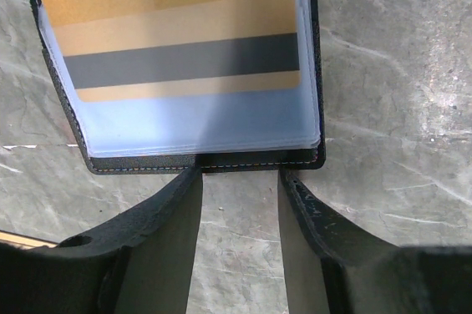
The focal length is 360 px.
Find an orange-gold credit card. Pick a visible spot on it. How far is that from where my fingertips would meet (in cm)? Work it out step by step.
Where the fingertips would meet: pixel (239, 174), depth ≈ 14.9 cm
Orange-gold credit card: pixel (170, 5), depth ≈ 11.9 cm
Forward = object depth - fingertip depth = 11.9 - 14.9 = -3.0 cm
Right of the fingertips ≈ -2.2 cm
Down from the fingertips ≈ -5.9 cm
Straight-line distance = √(forward² + right² + down²) = √((-3.0)² + (-2.2)² + (-5.9)²) = 7.0 cm
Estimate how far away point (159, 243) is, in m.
0.08
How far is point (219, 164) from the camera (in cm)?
14.6
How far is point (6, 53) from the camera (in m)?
0.15
